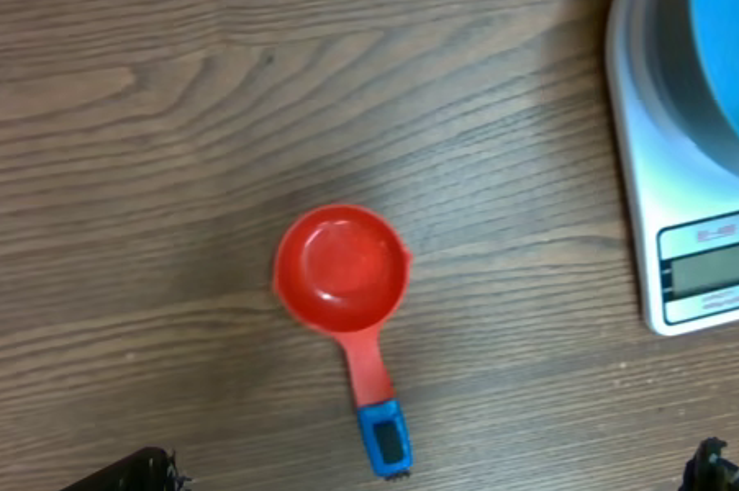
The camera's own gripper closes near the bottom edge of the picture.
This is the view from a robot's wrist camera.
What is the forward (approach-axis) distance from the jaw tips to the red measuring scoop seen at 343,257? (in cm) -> 18.8 cm
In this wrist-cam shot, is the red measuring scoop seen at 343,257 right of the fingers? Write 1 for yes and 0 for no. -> 0
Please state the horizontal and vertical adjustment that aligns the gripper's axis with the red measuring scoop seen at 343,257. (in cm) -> left 4.9 cm, down 3.5 cm
